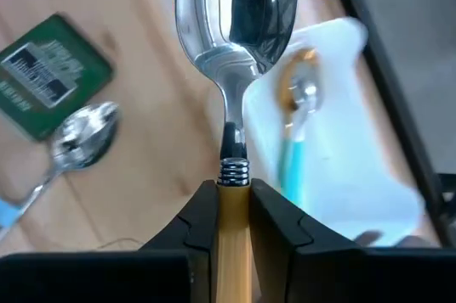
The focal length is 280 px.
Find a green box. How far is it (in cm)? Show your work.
Location: (37, 81)
Endpoints: (1, 112), (84, 38)
Apparent size = √((84 − 1)² + (112 − 38)²) = 111 px
Actual size ≈ 7.6 cm
Distance = focal length × actual size ÷ apparent size = 280 × 7.6 ÷ 111 = 19.2 cm
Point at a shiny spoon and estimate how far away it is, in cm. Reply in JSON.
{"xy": [82, 137], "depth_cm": 21.1}
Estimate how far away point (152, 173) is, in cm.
24.6
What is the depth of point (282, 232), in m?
0.069
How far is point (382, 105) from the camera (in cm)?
35.6
